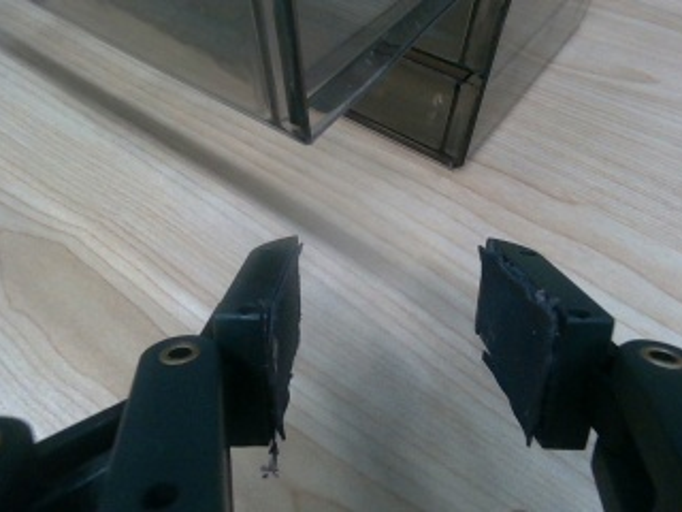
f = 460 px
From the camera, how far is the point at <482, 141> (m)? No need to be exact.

0.18 m

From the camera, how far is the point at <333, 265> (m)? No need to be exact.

0.15 m

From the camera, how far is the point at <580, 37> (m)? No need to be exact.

0.23 m

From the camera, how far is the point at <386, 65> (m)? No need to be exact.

0.09 m

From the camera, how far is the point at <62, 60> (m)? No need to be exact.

0.21 m

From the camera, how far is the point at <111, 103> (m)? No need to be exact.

0.19 m

